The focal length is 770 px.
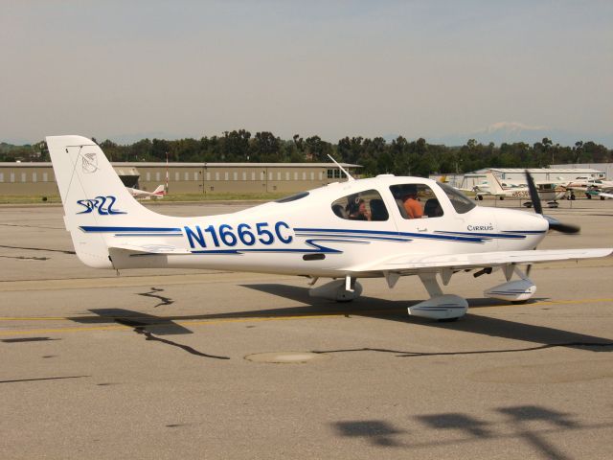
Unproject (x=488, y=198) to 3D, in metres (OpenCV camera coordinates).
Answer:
(18.32, -3.12, 77.06)

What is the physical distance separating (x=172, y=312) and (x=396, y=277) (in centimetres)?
377

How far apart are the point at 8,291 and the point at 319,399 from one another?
32.7 ft

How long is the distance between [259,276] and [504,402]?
10.9 m

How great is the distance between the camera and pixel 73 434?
20.7 feet

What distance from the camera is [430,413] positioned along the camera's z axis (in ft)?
22.8

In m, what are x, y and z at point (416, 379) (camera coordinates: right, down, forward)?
(1.18, 1.60, 8.27)

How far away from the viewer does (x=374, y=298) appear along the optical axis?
47.0 feet

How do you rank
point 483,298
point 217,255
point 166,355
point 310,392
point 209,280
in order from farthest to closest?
point 209,280, point 483,298, point 217,255, point 166,355, point 310,392

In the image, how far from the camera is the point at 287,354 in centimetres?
958

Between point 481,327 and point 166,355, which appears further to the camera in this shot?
point 481,327

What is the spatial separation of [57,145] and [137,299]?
4.14m

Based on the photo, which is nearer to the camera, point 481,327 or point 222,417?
point 222,417

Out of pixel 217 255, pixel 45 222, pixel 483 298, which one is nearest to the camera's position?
pixel 217 255

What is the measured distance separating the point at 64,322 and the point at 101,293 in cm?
326

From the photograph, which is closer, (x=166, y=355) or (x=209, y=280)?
(x=166, y=355)

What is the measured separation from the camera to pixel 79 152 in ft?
36.3

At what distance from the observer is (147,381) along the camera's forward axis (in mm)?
8125

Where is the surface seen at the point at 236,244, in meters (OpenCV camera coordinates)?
(-1.06, 0.22, 11.52)

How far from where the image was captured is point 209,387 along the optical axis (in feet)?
25.9

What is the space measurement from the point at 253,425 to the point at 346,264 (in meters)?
5.72

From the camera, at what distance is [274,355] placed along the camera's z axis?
9516mm

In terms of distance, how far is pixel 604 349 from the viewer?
384 inches
